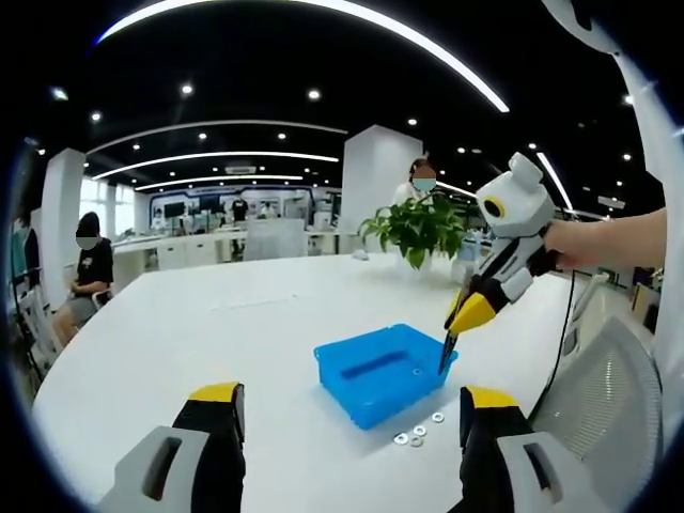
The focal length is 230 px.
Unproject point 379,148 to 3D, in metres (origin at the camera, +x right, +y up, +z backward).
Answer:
(0.354, 1.819, -2.786)

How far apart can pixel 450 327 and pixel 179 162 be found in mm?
5821

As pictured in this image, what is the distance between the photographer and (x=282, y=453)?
17.0cm

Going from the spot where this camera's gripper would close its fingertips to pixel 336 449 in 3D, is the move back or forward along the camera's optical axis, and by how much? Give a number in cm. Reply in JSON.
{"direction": "forward", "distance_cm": 6.8}

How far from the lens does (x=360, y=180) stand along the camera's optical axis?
313.2cm

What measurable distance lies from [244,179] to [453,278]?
501.5 centimetres

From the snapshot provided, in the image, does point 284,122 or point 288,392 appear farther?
point 284,122

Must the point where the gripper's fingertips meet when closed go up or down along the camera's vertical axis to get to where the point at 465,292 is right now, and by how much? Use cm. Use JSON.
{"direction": "up", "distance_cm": 4.3}

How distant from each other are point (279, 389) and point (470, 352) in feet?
1.085

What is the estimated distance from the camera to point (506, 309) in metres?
0.558

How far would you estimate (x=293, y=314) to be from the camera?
1.647 ft

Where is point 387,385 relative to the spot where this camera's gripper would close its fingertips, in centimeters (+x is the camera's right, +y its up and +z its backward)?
(4.2, -9.0, -17.0)

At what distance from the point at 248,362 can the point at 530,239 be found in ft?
1.338

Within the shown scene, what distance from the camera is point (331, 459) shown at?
0.171 metres

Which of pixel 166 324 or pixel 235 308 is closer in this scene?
pixel 166 324

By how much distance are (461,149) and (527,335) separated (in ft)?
13.263

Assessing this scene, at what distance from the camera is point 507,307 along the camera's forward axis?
0.576 metres

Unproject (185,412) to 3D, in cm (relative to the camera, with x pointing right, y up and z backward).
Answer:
(-6.8, -5.4, -5.9)

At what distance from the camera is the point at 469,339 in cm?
41.0

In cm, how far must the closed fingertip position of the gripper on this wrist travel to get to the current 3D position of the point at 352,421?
15.4

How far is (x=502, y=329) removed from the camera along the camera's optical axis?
440 mm

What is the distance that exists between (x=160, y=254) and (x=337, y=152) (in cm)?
394.3

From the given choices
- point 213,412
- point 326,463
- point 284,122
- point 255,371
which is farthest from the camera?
point 284,122

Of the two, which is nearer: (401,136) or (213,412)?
(213,412)

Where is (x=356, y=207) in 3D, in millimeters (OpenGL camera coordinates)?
(26, 1048, -3283)

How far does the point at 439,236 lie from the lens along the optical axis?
2.324 feet

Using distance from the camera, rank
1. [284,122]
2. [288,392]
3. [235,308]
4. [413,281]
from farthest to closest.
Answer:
1. [284,122]
2. [413,281]
3. [235,308]
4. [288,392]
